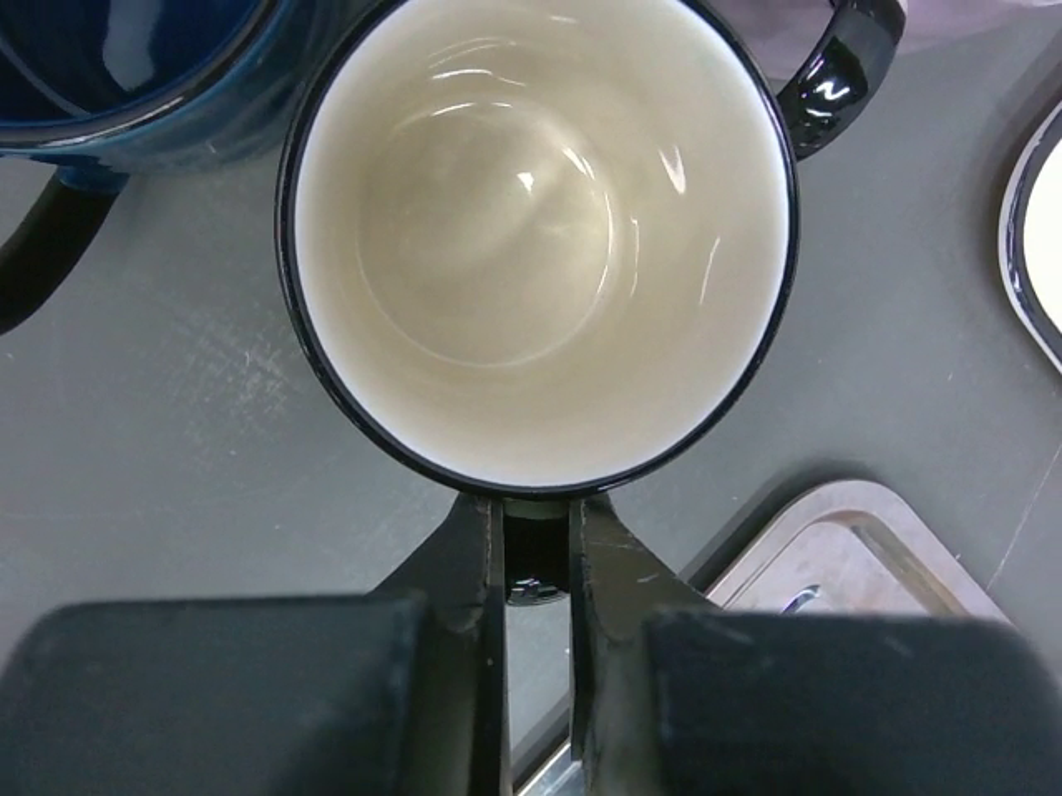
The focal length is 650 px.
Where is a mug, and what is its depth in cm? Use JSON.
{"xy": [540, 206], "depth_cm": 14.0}
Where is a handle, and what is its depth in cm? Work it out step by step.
Position in the image: (835, 83)
Opposite edges: (811, 57), (875, 92)
Size in pixels = sqrt((875 - 811)^2 + (92 - 57)^2) = 73 px
True size ≈ 1.4 cm
Distance from the camera = focal length * true size / size in pixels = 650 * 1.4 / 73 = 12.5 cm
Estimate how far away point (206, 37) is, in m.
0.159
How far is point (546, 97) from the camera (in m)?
0.127
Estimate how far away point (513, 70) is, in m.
0.122
